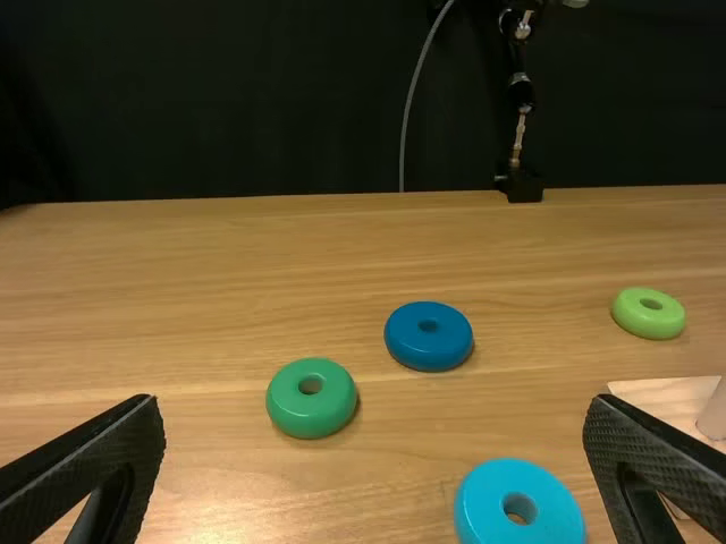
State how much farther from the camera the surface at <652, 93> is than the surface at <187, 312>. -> About 0.299 m
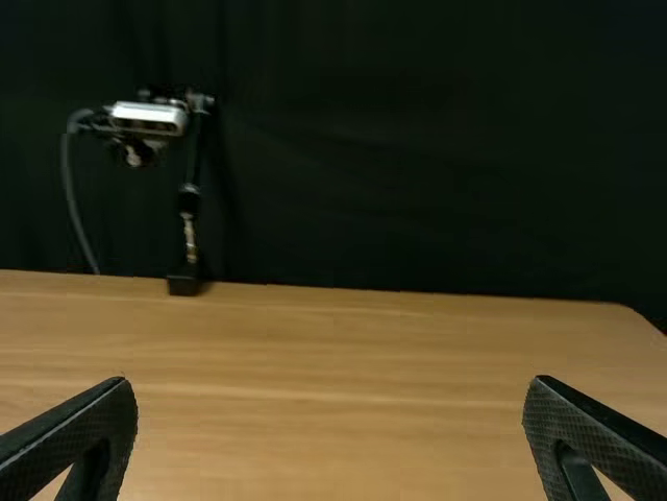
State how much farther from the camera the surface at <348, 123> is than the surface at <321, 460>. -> About 0.274 m
